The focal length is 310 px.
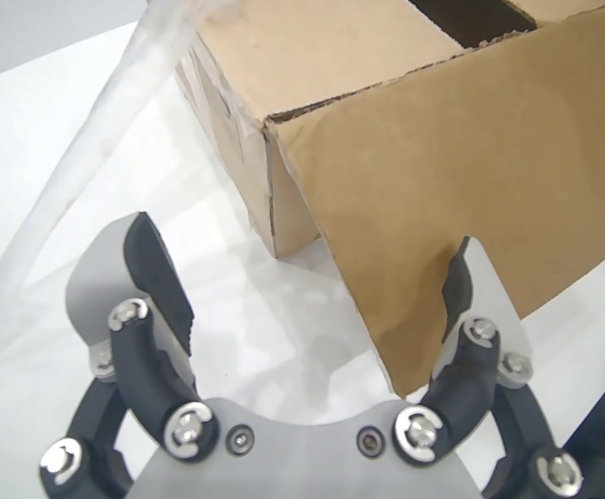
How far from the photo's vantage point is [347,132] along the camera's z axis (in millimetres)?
113

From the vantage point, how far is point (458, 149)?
12.7 centimetres

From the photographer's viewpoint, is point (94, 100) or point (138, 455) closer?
point (138, 455)

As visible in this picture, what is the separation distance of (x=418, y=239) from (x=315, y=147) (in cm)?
5.6

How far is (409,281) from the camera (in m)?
0.130

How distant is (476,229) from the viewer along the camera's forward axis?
0.135m

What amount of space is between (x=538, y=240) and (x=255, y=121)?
0.469 ft

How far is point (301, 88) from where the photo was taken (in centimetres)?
12.1

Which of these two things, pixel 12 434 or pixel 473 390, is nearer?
pixel 473 390

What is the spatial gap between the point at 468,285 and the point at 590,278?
0.267 meters

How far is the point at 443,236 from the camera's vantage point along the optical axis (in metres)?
0.131

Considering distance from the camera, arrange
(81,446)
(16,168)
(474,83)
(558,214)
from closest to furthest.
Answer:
(81,446)
(474,83)
(558,214)
(16,168)

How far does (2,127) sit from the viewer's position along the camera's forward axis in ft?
0.967

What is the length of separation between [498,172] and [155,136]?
0.976 ft

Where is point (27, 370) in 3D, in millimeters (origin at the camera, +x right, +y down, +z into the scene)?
(-201, 89, 226)

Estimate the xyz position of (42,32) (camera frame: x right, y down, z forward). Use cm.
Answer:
(-108.6, -89.2, 115.6)

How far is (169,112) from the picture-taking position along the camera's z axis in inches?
12.26
